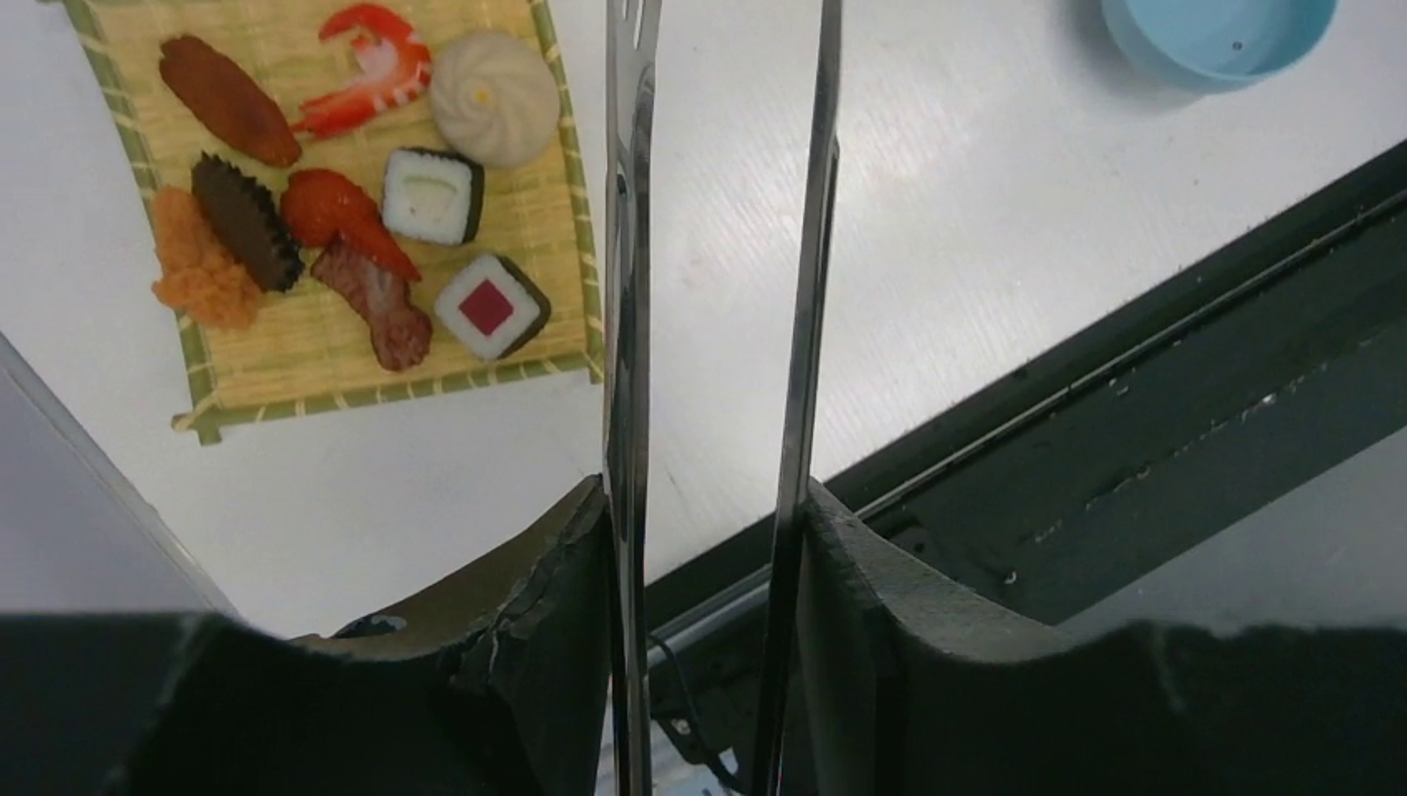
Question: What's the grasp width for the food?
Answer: 4.4 cm

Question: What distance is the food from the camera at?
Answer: 33.6 cm

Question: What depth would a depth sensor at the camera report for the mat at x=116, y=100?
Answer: 32.7 cm

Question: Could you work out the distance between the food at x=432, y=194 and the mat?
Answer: 14.9 cm

